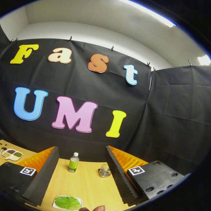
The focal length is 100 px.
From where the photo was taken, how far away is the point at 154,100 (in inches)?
40.32

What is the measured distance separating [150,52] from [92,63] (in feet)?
4.05

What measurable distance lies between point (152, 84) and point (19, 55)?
64.30 inches

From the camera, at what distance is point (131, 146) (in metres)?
0.97

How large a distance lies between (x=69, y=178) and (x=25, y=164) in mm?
614

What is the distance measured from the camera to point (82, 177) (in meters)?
0.47

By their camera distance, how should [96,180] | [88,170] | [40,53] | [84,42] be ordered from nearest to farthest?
[96,180]
[88,170]
[40,53]
[84,42]

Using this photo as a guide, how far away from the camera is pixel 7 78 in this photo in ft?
1.78

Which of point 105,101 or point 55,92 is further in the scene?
point 105,101

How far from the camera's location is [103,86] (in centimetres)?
87.9

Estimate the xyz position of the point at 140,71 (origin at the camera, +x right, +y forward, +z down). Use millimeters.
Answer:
(447, 1065, -477)

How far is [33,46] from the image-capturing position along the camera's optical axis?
64.2 cm

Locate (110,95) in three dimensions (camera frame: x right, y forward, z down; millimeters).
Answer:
(50, 901, -108)

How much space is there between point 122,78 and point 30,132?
108.0 centimetres

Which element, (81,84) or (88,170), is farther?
(81,84)

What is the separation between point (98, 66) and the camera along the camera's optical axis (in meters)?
0.88

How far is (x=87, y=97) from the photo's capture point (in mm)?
821
